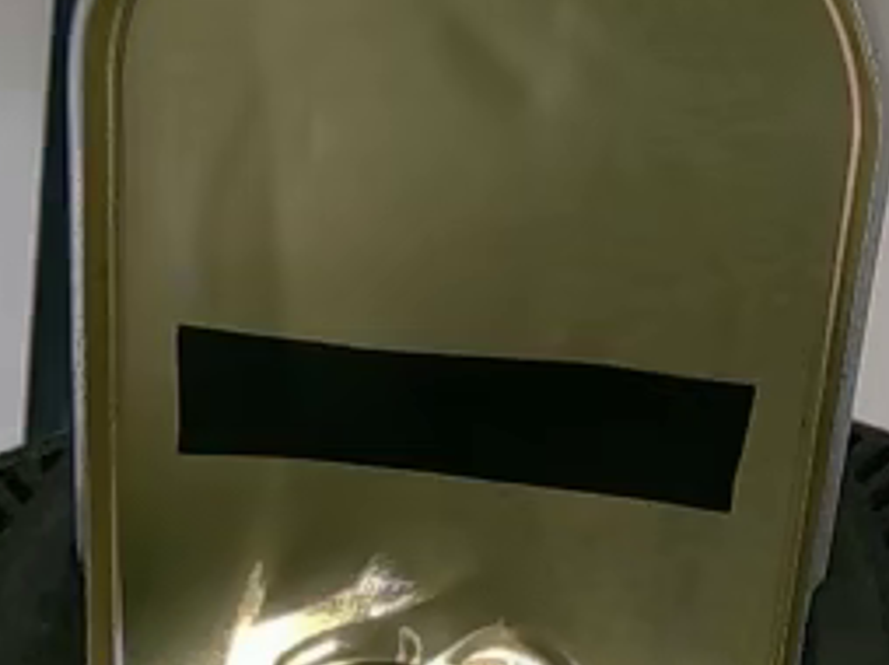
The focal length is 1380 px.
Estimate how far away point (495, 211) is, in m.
0.094
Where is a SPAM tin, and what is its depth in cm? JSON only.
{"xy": [477, 180], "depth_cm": 9.3}
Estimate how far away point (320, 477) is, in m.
0.098
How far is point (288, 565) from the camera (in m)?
0.099
